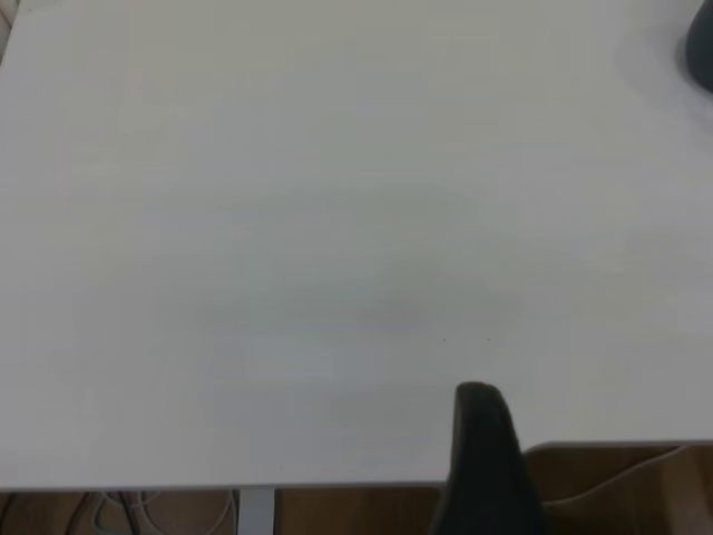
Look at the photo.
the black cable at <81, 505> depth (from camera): 1184 mm
